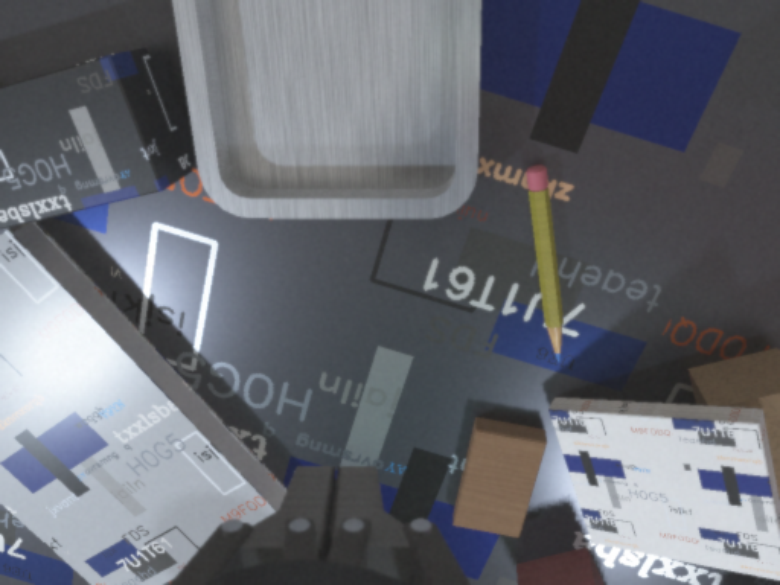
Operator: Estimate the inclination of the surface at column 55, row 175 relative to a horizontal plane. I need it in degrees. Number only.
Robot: 0
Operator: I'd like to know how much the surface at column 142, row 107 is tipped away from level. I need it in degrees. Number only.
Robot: 90
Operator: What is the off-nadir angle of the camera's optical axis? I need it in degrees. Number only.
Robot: 26
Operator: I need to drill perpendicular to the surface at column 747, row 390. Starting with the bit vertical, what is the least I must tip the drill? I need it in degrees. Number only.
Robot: 90
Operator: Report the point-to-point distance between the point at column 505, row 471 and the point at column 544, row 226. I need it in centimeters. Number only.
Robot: 12
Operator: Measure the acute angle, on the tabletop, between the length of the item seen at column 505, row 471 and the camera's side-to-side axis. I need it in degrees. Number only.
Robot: 82
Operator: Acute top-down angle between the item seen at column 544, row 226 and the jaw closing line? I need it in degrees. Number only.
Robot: 78
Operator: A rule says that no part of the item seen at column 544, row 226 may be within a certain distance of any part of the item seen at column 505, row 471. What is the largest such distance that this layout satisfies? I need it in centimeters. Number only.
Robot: 4
